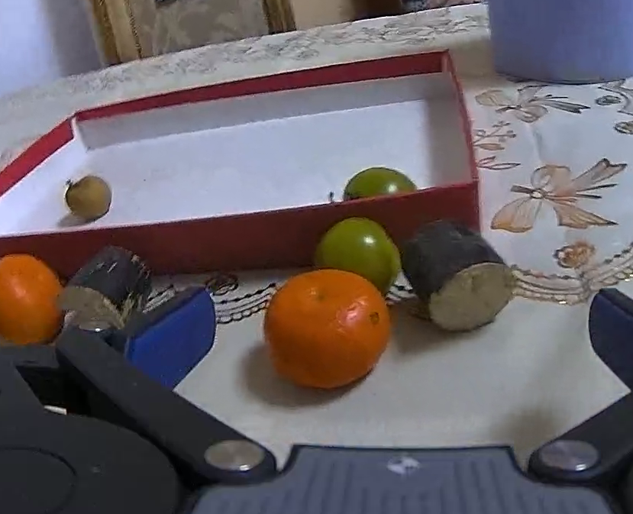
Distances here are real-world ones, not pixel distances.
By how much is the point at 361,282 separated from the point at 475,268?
4.0 centimetres

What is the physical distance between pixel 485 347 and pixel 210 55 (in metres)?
0.589

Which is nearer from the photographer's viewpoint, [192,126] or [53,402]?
[53,402]

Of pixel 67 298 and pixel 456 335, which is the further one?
pixel 67 298

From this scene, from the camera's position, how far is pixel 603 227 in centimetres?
23.0

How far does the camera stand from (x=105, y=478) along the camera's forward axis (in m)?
0.057

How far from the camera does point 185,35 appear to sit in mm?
1063

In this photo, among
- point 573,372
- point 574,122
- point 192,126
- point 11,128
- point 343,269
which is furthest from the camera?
point 11,128

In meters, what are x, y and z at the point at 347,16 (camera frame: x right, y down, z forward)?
(0.064, -0.570, 1.272)

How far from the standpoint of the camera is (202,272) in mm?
277

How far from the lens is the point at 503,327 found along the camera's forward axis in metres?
0.203

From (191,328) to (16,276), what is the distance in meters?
0.164

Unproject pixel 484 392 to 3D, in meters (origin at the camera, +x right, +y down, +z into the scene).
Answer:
(0.054, 0.047, 0.181)

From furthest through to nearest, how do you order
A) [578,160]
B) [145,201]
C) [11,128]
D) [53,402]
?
[11,128]
[145,201]
[578,160]
[53,402]

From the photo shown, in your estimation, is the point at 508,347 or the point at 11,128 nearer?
the point at 508,347

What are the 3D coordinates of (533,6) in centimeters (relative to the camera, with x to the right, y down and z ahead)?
(15.8, -18.2, 36.8)

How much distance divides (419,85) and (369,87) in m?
0.037

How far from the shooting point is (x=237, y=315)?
0.247 meters

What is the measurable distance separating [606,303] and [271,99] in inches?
13.46

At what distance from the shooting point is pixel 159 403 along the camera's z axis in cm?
7.4

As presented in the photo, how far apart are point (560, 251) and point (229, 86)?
0.286 meters

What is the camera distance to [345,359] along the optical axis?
7.42 inches

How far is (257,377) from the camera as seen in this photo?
21.4 cm
